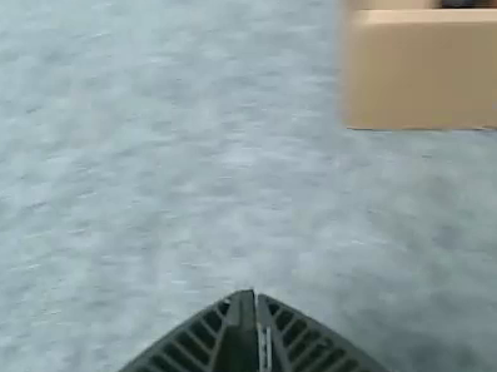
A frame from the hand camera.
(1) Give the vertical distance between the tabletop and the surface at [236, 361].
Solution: Around 102mm.
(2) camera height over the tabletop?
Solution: Around 219mm.
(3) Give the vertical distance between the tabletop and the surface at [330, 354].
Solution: Around 113mm.
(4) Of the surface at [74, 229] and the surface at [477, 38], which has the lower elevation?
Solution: The surface at [74, 229].
